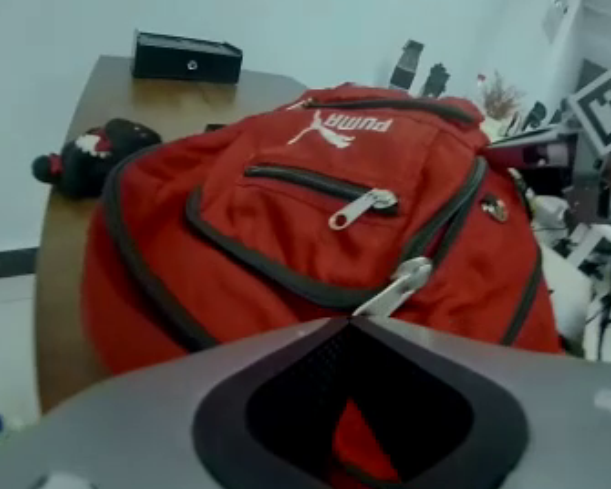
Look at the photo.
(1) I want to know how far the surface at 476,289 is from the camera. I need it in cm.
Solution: Around 15.4 cm.
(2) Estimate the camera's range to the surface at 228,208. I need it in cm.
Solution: Around 21.5 cm.
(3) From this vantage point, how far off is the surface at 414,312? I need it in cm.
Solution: Around 14.5 cm.
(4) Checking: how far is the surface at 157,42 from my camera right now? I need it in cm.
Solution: Around 45.4 cm.
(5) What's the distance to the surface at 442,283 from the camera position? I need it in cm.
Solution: Around 15.0 cm.
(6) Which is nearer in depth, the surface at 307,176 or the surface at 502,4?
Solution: The surface at 307,176.
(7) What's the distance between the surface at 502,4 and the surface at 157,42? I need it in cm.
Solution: Around 191.5 cm.
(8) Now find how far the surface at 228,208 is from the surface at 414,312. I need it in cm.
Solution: Around 15.4 cm.
